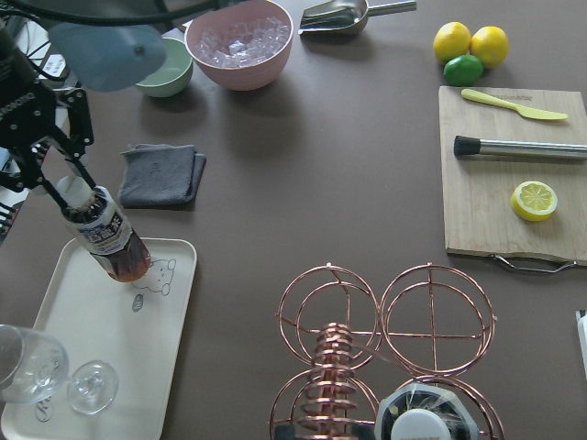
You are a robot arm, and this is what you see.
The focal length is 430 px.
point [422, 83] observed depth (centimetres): 79.8
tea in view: Yes
